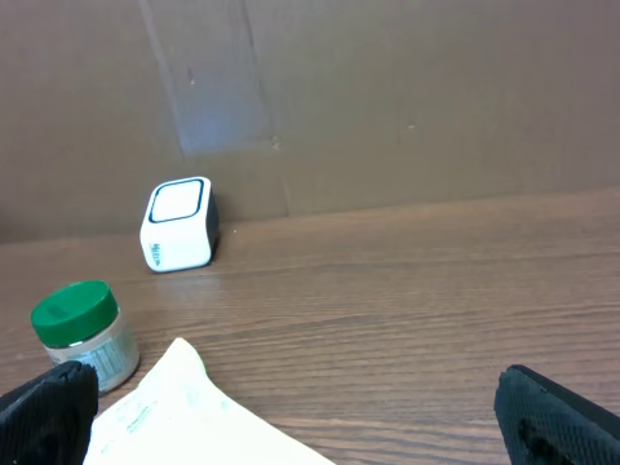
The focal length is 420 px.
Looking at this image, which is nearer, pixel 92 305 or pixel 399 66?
pixel 92 305

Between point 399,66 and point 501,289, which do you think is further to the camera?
point 399,66

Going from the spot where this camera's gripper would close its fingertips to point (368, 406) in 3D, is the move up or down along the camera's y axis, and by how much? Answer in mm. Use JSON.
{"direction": "down", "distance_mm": 95}

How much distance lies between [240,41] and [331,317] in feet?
1.272

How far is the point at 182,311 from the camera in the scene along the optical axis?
469 mm

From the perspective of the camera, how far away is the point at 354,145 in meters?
0.604

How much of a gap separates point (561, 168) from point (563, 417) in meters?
0.596

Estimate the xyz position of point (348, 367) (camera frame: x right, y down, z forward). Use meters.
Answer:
(0.032, 0.113, 0.353)

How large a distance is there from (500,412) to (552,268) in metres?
0.390

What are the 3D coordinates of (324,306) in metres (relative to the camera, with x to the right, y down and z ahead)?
(0.015, 0.077, 0.435)

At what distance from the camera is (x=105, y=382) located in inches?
14.23

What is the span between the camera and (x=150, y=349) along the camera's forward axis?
1.369ft

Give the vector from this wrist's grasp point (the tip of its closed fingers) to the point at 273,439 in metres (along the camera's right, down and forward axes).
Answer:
(-0.021, 0.100, 0.176)

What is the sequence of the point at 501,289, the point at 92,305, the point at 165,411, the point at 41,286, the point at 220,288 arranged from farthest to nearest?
the point at 41,286, the point at 220,288, the point at 501,289, the point at 92,305, the point at 165,411

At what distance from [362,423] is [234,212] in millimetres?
448

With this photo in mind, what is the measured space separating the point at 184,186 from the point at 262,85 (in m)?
0.182

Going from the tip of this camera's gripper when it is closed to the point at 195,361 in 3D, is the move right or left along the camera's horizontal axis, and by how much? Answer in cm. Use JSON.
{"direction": "left", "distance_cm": 8.9}

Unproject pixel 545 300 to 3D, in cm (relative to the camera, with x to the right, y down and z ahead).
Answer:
(21.6, 6.2, 38.8)

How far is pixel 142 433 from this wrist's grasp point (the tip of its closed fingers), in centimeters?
24.7

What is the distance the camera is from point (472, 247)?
1.608 feet

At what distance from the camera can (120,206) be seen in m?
0.717

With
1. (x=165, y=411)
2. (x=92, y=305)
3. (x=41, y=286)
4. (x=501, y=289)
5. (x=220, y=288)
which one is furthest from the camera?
(x=41, y=286)

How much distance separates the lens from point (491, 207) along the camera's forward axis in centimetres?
57.4

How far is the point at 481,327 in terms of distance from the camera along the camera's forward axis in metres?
0.371

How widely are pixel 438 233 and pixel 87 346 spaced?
40.9cm

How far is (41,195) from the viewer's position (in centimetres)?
73.8

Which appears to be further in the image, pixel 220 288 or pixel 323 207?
pixel 323 207
